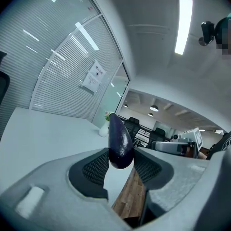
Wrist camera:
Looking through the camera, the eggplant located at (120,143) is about 10.1 cm away.
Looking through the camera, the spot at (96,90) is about 126.1 cm away.
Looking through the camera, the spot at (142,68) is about 247.6 cm away.
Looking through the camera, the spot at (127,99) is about 516.0 cm away.
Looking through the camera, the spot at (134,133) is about 199.1 cm away.
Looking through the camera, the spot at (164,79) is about 206.6 cm away.
